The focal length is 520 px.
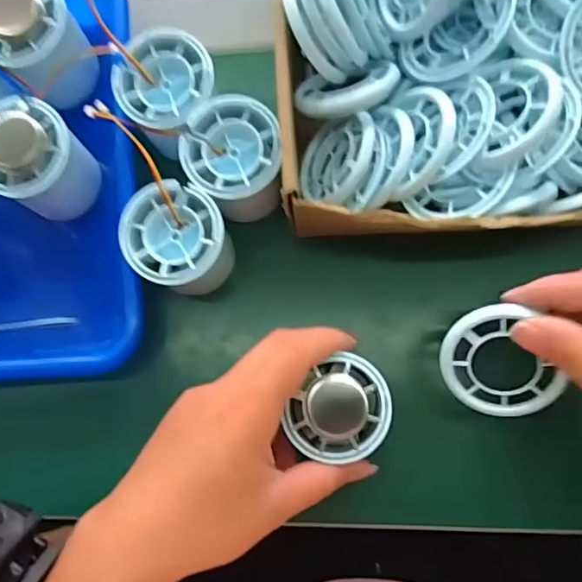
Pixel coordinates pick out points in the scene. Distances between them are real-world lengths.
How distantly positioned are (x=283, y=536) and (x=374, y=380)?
0.707 ft

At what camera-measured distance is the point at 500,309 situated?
25.0 centimetres

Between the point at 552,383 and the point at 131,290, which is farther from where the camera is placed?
the point at 131,290

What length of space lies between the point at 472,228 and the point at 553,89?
0.234 feet

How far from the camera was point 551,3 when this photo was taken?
0.275 meters

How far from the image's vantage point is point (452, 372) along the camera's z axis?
0.262 meters

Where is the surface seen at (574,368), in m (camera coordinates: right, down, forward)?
(0.119, 0.033, 0.222)

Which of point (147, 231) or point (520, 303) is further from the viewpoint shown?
point (147, 231)

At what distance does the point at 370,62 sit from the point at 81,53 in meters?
0.165

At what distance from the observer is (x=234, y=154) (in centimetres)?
29.6

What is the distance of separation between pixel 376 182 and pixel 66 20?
7.72 inches

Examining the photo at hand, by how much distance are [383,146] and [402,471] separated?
0.215m

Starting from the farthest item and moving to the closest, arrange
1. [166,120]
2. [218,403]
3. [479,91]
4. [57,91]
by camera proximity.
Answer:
[57,91]
[166,120]
[479,91]
[218,403]

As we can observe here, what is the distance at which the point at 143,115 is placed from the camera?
0.296 metres

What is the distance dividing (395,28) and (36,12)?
0.196 metres

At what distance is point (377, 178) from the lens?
281 millimetres

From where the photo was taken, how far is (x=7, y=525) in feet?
0.775

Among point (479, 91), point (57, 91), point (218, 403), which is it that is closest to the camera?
point (218, 403)

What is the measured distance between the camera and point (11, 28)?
29.9cm

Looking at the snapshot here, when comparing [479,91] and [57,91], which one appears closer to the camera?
[479,91]

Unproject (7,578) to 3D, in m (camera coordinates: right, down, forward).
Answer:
(-0.132, 0.134, 0.227)

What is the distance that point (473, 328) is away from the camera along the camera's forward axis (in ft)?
0.835

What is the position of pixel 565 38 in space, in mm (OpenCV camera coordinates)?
(127, -116, 262)
